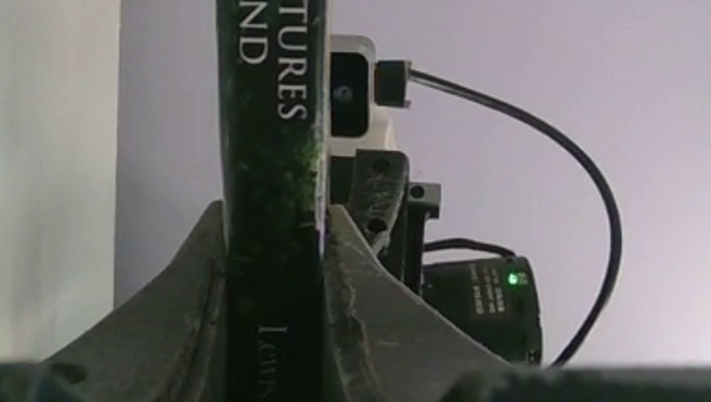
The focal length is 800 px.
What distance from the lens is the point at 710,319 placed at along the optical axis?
2.909 feet

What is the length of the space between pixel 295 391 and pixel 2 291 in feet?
1.345

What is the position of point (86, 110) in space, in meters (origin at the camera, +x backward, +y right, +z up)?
(-0.636, -0.221, 0.074)

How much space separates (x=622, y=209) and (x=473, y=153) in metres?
0.168

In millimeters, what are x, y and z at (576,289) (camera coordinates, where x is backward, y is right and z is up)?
(-875, 229, -91)

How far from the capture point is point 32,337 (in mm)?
527

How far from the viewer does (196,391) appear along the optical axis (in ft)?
0.242

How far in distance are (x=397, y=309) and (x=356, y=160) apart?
0.771 feet

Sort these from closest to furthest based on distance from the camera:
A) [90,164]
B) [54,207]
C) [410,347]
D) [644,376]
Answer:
[644,376] → [410,347] → [54,207] → [90,164]

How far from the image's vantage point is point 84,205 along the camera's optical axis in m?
0.641

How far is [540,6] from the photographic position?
83.9 centimetres

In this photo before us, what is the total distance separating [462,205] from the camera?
33.53 inches

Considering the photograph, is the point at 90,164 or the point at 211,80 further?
the point at 211,80

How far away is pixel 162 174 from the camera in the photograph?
0.817 m

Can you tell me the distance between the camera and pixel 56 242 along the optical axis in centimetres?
57.4

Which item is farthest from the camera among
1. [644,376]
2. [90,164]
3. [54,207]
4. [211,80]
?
[211,80]

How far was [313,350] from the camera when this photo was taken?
105 mm

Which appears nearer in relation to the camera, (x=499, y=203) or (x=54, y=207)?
(x=54, y=207)

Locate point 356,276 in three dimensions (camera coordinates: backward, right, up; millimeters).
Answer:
(-107, 0, -10)

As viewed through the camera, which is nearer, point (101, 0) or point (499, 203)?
point (101, 0)

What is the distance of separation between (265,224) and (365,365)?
0.027 m

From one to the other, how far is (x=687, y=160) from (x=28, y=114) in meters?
0.671

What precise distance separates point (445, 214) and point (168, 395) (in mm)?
791
